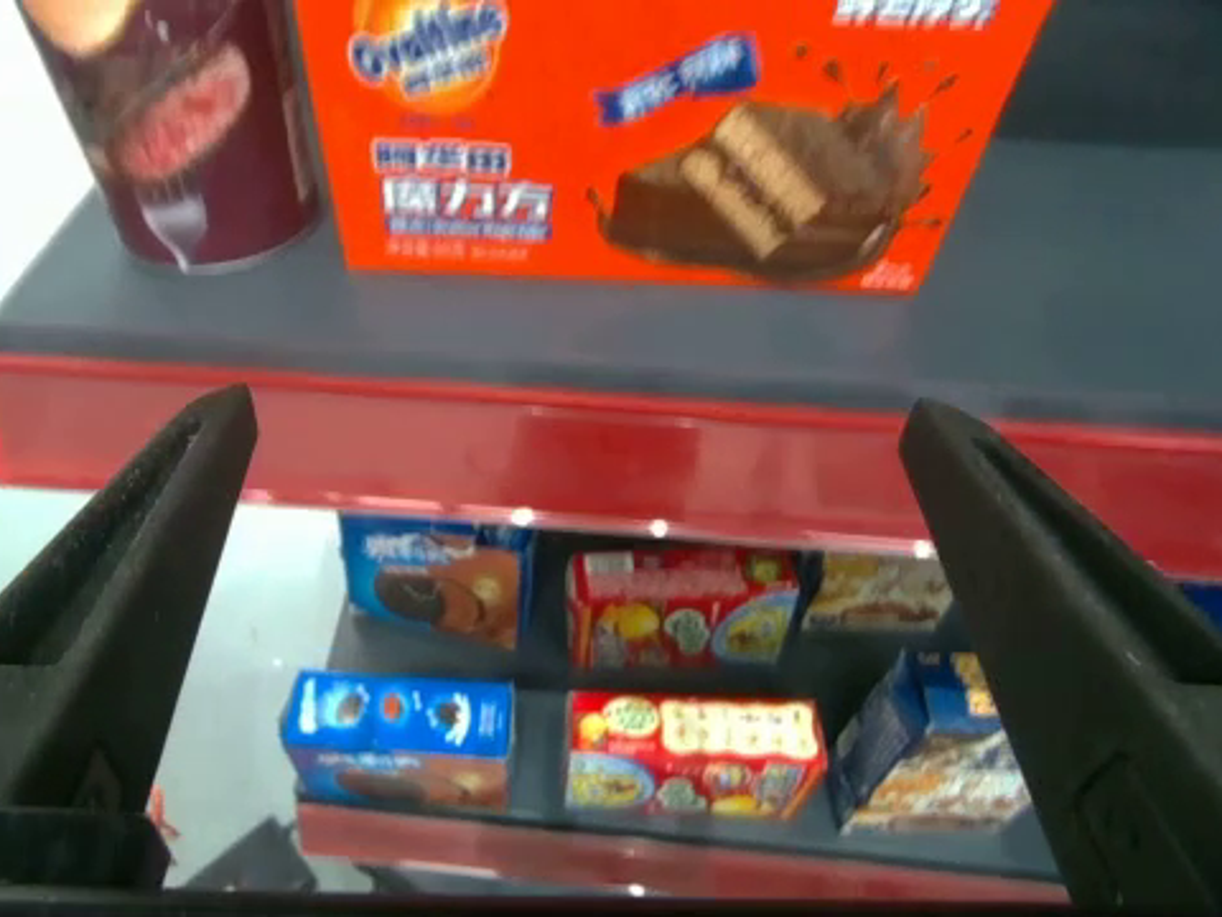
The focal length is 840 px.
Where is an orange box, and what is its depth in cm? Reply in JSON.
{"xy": [678, 141], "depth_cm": 21.3}
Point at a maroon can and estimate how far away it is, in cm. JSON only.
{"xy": [169, 67], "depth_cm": 21.3}
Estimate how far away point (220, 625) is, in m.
1.119
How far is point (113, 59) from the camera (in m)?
0.212
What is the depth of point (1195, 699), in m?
0.076
